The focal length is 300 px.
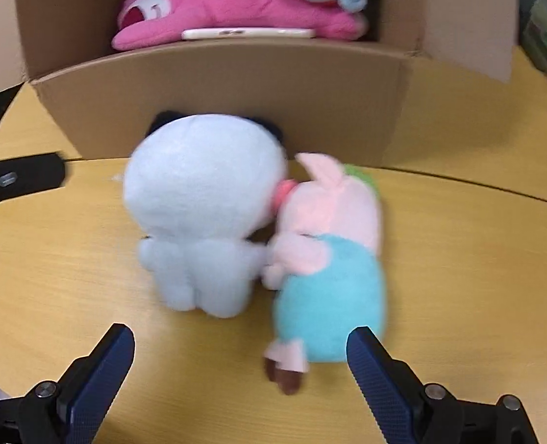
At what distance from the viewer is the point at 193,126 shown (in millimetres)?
251

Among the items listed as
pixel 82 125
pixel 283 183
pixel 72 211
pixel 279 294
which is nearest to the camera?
pixel 279 294

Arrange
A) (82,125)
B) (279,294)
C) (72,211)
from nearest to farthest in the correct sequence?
(279,294), (82,125), (72,211)

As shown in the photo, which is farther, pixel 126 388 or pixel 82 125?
pixel 82 125

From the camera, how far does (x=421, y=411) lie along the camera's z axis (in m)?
0.064

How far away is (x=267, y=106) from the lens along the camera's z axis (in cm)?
29.1

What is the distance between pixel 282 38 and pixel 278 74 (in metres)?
0.037

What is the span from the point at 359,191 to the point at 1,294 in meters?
0.526

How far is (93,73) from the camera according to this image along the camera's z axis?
252mm

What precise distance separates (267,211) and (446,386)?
0.268 metres

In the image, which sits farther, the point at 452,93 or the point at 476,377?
the point at 452,93

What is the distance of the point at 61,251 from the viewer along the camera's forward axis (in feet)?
1.120

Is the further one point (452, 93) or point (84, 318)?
point (452, 93)

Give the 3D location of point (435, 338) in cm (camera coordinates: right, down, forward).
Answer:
(17.7, 12.0, 27.3)

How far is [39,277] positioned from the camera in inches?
12.93

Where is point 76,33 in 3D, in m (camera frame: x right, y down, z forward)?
(-0.278, -0.290, 0.311)

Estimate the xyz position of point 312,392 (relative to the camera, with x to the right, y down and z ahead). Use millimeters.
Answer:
(43, 167, 263)

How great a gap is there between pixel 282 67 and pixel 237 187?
4.62 inches

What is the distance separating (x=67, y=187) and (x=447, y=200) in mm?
534

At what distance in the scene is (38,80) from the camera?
254mm

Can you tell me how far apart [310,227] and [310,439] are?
211 mm

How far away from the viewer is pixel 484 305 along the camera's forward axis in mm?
280

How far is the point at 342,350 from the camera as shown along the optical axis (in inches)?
8.26
